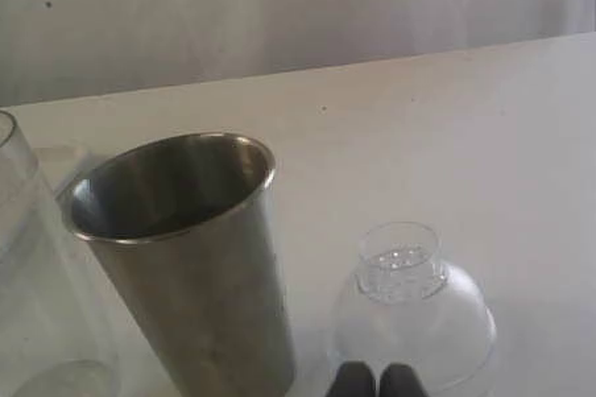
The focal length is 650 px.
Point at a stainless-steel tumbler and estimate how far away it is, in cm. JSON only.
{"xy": [198, 272], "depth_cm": 26.3}
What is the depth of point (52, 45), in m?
0.742
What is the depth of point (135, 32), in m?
0.735
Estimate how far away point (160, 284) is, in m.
0.263
